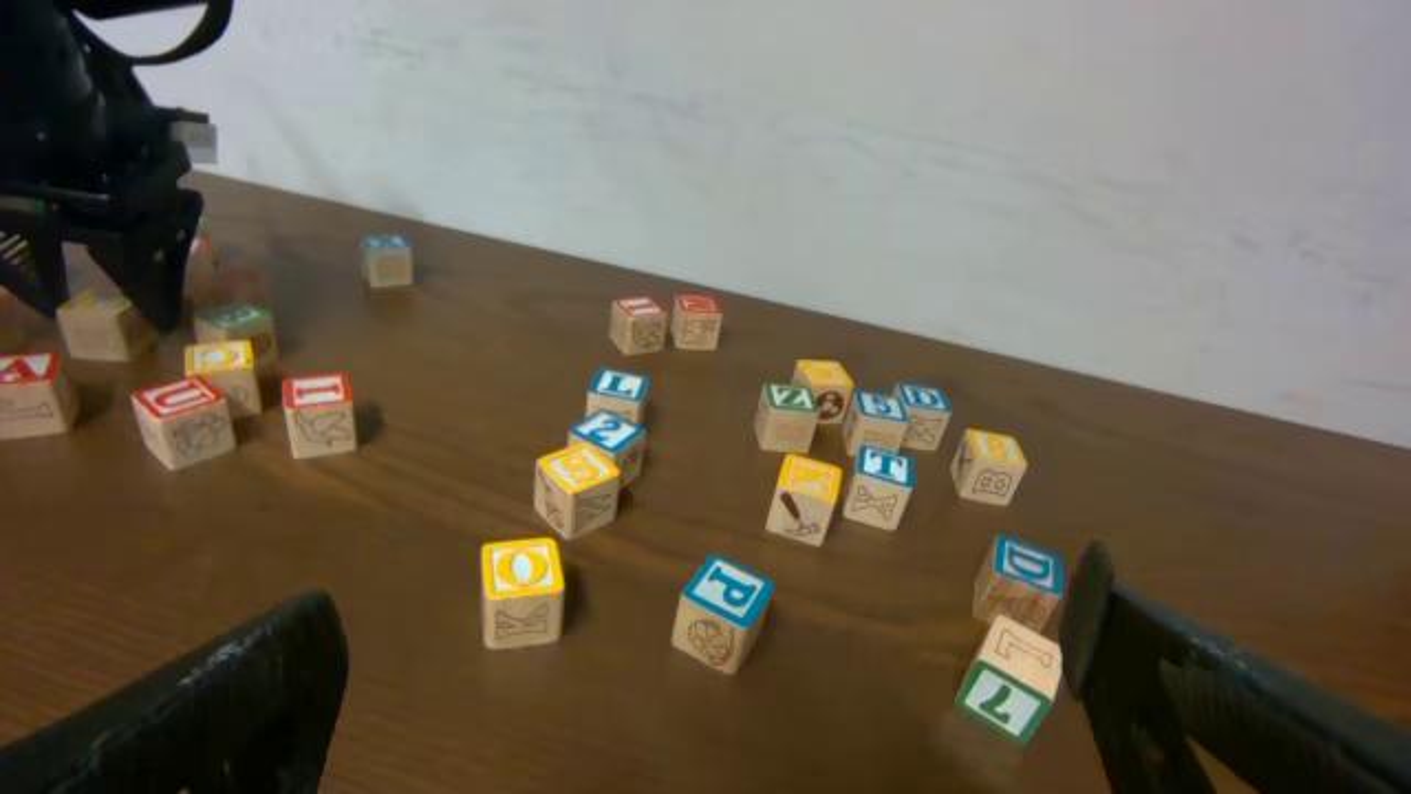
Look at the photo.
the numbered cube @ (x=722, y=605) observed depth: 28 centimeters
width of the numbered cube @ (x=722, y=605): 3 centimeters
the green block @ (x=997, y=698) z distance from camera: 28 centimeters
